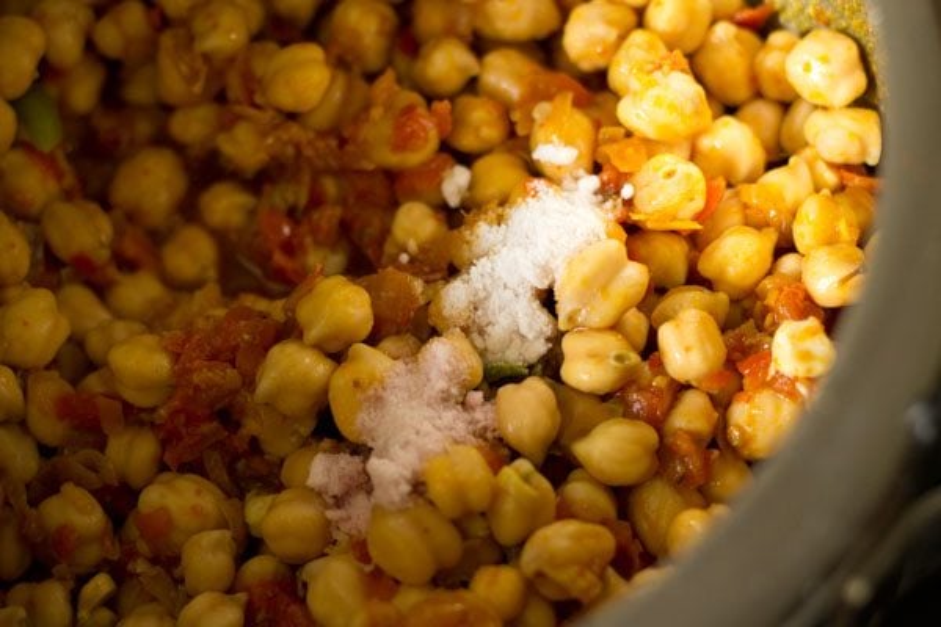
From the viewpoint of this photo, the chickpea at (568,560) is 24 cm away.
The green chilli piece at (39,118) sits 29 cm from the camera.
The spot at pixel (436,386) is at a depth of 26 cm.
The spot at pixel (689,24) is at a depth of 28 cm.
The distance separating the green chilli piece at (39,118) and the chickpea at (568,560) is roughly 11 cm.
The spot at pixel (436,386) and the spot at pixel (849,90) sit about 7 cm from each other.
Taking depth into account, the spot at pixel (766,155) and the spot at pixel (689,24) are 2 cm apart.
